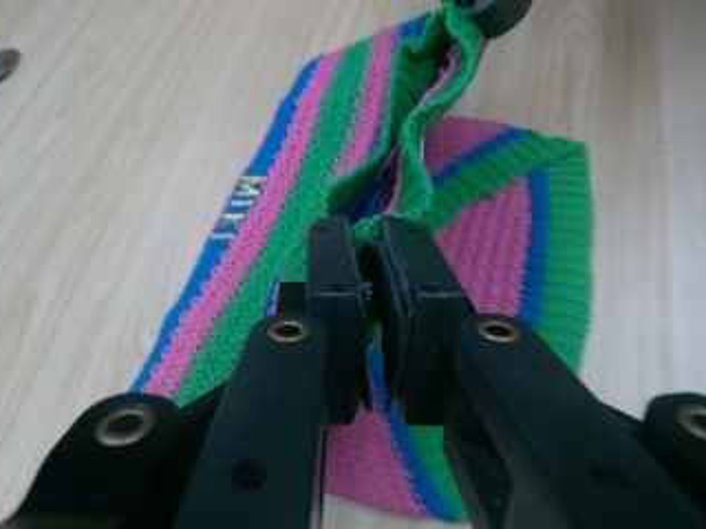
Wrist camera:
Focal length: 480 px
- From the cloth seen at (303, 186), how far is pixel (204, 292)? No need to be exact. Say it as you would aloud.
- six centimetres
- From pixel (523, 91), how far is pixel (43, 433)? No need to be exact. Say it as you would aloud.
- twenty-seven centimetres
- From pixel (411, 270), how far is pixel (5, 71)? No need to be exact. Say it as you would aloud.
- forty centimetres
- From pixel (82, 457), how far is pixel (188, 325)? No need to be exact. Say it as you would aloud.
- fifteen centimetres
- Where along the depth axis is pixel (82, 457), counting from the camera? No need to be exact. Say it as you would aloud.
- five centimetres
